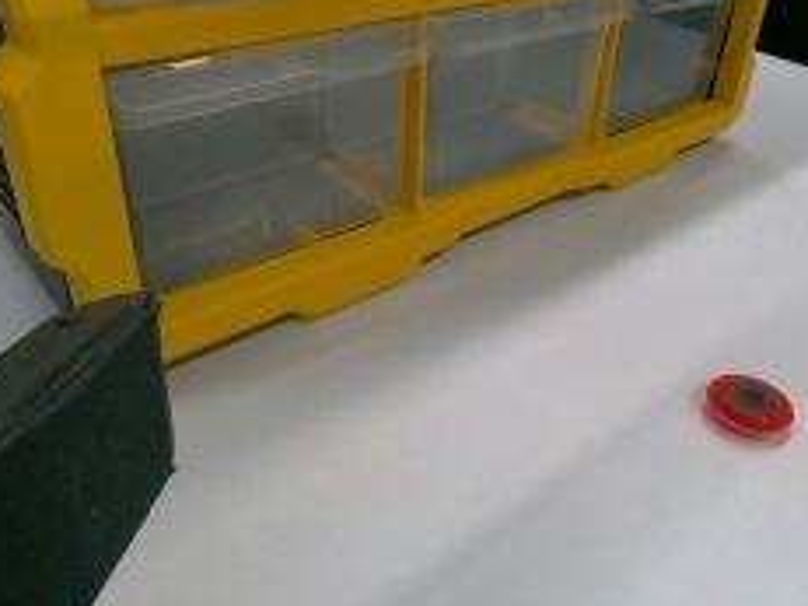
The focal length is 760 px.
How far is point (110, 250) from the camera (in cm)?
22.3
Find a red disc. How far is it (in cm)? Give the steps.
Location: (753, 408)
Opposite edges: (708, 406), (792, 406)
Apparent span = 792 - 708 = 84 px
Real span ≈ 2.9 cm
Depth = focal length × real span / apparent span = 760 × 2.9 / 84 = 26.2 cm
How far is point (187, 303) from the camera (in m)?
0.259
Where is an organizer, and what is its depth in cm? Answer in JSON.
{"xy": [295, 57], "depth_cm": 24.2}
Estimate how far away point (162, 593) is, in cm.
19.5
